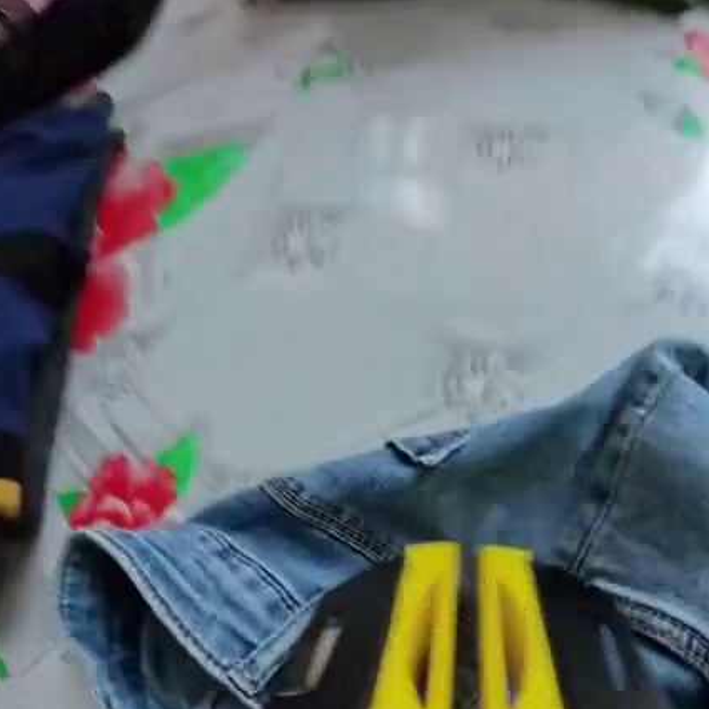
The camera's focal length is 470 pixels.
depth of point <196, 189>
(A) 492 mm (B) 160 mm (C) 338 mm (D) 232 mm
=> C
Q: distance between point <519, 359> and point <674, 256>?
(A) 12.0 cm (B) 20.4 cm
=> A
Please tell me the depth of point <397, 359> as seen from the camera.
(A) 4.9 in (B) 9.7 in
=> B
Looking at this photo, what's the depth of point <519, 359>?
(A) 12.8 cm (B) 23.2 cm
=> B
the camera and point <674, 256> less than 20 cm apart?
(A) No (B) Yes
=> A
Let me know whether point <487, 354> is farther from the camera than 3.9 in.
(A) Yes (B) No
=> A
